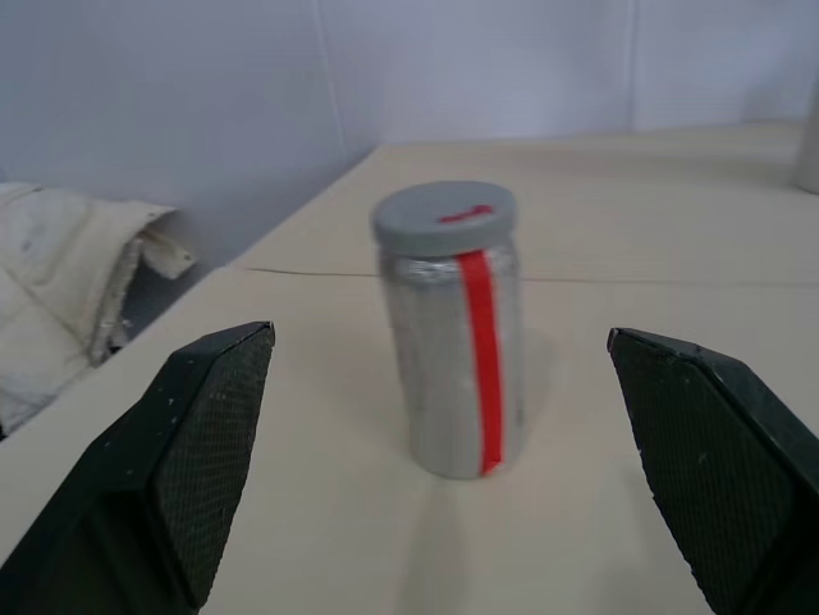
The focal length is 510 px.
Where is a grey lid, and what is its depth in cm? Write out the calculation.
Pixel: (442, 218)
Edge pixels: (373, 226), (514, 211)
Apparent size = √((514 − 373)² + (226 − 211)²) = 142 px
Actual size ≈ 4.2 cm
Distance = focal length × actual size ÷ apparent size = 510 × 4.2 ÷ 142 = 15.1 cm
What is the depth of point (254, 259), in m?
0.386
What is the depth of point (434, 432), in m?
0.176
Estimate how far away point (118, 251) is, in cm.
73.0
